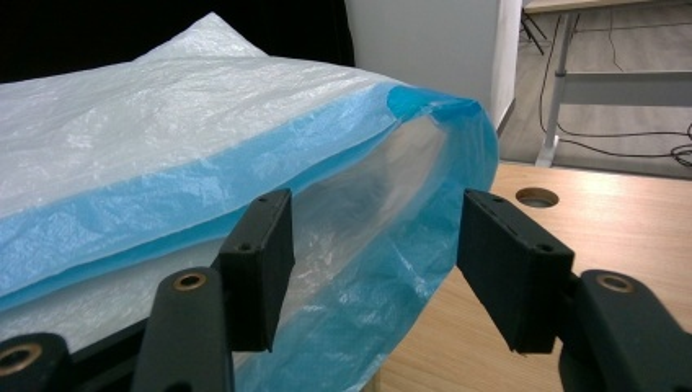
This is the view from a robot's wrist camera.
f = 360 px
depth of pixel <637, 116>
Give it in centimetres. 196.8 centimetres
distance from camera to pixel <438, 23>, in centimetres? 165.1 centimetres
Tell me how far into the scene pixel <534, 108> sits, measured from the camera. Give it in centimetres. 228.3 centimetres
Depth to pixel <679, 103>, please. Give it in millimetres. 1453 millimetres
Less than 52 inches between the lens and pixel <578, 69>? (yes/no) No
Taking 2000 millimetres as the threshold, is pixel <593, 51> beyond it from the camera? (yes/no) Yes
